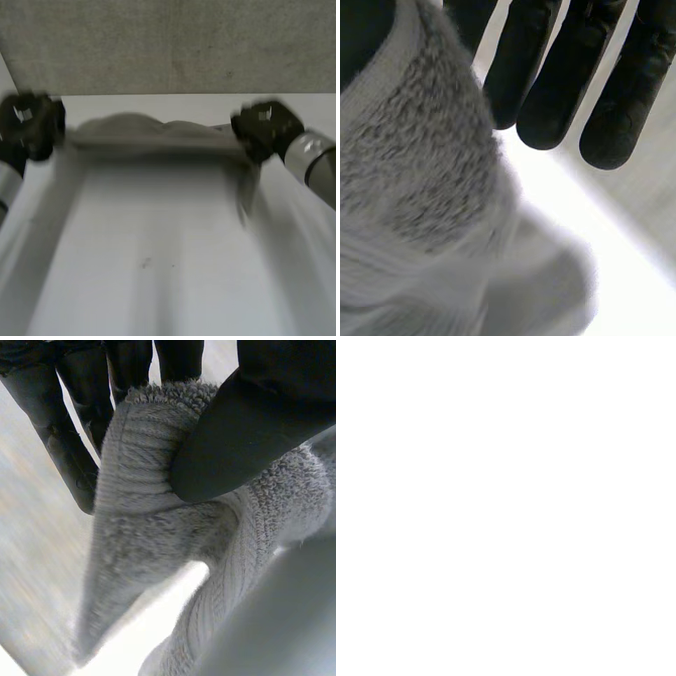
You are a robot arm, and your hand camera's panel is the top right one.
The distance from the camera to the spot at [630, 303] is 52.2 cm.
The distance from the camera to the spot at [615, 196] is 63.0 cm.
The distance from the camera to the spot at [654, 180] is 59.9 cm.
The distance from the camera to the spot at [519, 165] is 62.5 cm.
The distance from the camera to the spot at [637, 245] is 61.7 cm.
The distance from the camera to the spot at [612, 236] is 63.0 cm.
